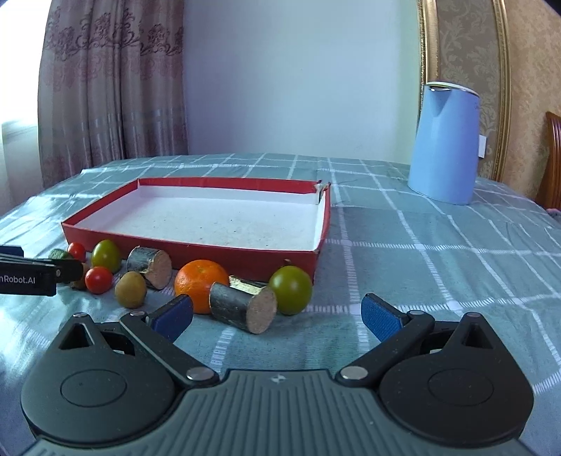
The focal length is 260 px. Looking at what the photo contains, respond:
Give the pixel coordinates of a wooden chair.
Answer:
[552, 161]

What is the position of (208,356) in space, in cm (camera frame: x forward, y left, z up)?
(14.4, 4.3, -7.5)

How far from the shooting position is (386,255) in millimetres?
264

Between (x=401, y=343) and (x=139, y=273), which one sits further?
(x=139, y=273)

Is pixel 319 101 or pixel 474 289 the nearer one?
pixel 474 289

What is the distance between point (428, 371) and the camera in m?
0.051

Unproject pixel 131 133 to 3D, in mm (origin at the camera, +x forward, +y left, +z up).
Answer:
(1026, 696, 476)

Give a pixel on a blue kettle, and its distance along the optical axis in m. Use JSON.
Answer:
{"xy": [444, 143], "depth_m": 0.394}

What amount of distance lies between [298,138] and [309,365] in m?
1.174

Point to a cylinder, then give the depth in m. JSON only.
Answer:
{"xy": [244, 307], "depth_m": 0.156}

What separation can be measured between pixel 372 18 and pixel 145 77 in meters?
1.143

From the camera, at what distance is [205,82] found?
3.977 feet

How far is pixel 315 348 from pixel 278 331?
2.9 centimetres

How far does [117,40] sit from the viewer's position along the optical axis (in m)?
0.775

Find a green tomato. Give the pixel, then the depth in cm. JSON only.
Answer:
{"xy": [291, 289], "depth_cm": 17.9}

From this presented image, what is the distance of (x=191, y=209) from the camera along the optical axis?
1.191 feet

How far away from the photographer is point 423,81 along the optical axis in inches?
30.02

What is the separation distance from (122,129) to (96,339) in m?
1.283

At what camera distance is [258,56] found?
1060 millimetres

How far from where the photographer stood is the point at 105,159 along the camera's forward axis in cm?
91.5

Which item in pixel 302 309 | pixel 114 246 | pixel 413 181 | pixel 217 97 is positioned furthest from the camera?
pixel 217 97
